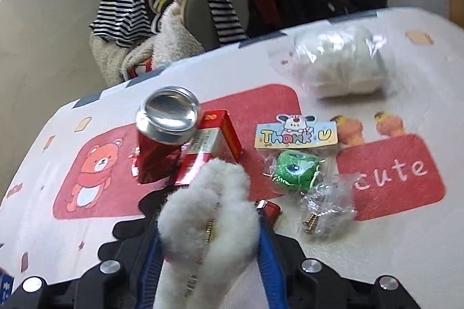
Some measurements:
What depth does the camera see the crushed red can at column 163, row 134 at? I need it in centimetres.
22.0 centimetres
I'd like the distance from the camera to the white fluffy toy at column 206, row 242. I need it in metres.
0.112 metres
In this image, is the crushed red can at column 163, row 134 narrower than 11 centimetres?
yes
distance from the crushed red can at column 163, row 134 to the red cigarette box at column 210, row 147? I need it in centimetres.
4.1 centimetres
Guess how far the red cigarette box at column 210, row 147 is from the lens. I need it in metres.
0.223 metres
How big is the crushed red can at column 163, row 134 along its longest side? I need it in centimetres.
9.8 centimetres
